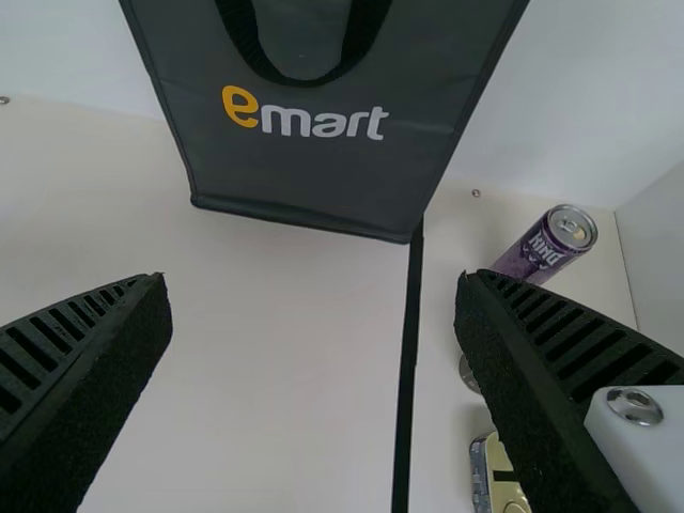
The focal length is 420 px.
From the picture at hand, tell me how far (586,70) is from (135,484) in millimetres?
631

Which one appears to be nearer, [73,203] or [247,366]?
[247,366]

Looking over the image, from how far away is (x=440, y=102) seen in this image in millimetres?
355

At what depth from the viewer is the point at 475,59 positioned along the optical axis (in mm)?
316

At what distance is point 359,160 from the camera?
43.0 centimetres

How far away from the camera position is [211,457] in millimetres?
419

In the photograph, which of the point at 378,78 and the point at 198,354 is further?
the point at 198,354

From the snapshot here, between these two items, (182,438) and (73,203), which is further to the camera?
(73,203)

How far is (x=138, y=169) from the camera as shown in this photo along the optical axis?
1.846 feet

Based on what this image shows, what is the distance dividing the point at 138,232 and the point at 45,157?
17.5 cm

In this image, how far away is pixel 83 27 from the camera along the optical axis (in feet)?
1.603

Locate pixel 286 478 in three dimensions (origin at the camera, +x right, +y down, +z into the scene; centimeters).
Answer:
(-5.6, 22.4, 42.0)

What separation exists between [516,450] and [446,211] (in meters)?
0.546

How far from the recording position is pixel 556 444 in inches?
2.50

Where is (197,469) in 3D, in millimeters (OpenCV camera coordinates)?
(-144, 212, 413)

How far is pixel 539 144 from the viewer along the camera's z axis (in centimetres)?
55.3

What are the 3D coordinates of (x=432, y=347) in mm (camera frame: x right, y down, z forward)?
(108, 111, 505)

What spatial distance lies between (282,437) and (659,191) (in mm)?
583

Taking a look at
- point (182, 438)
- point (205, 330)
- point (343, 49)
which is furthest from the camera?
point (205, 330)

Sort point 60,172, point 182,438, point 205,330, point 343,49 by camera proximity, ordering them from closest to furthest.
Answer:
1. point 343,49
2. point 182,438
3. point 205,330
4. point 60,172

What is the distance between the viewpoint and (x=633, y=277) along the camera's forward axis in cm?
58.4

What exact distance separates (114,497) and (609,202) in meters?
0.735

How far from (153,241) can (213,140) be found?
168mm
